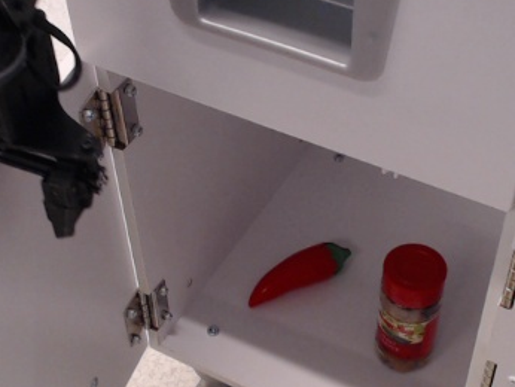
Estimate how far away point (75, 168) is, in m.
0.42
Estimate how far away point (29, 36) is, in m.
0.40
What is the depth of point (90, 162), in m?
0.42
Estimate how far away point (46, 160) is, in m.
0.43
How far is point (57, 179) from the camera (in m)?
0.42
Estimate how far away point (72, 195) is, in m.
0.43
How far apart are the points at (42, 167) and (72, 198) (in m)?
0.02
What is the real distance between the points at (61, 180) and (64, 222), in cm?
3.3
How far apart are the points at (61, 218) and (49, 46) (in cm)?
8.4
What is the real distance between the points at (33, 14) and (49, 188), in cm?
8.4
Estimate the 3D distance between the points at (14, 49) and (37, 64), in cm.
2.5
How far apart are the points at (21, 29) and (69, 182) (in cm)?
7.9
